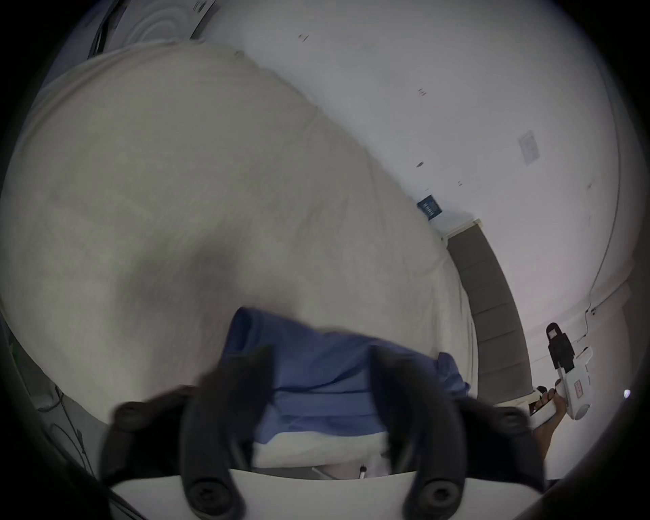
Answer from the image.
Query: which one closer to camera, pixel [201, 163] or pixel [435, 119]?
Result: pixel [201, 163]
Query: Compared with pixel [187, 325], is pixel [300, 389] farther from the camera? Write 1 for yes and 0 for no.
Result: 1
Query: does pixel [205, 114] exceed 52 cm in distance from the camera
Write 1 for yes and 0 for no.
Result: 0
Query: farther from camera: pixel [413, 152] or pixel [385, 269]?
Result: pixel [413, 152]
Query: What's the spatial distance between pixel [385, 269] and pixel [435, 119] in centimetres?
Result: 97.4
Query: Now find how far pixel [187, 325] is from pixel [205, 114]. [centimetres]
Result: 34.7
